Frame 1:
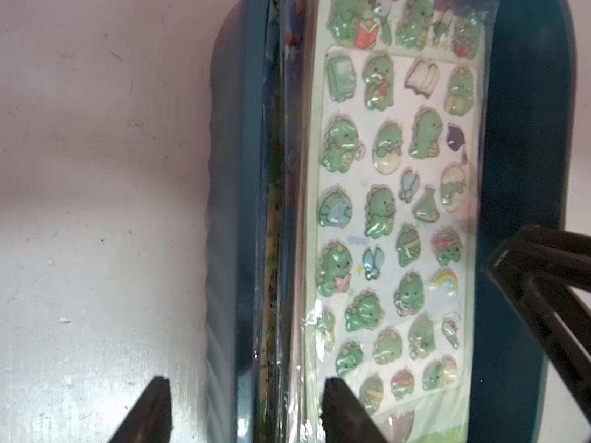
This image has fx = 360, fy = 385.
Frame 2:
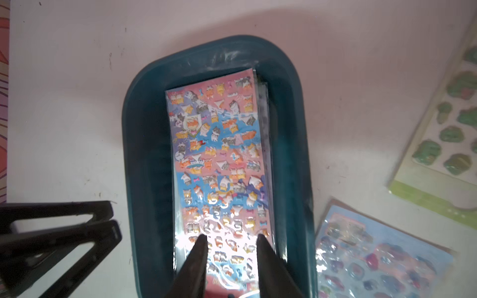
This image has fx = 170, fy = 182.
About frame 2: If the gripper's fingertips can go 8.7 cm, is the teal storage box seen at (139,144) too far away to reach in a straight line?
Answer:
yep
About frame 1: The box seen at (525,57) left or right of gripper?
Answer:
right
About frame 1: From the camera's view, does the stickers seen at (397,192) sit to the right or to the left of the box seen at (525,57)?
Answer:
left
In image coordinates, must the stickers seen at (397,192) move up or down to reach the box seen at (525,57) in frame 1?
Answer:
up
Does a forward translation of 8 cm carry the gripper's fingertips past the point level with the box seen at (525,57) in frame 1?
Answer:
nope
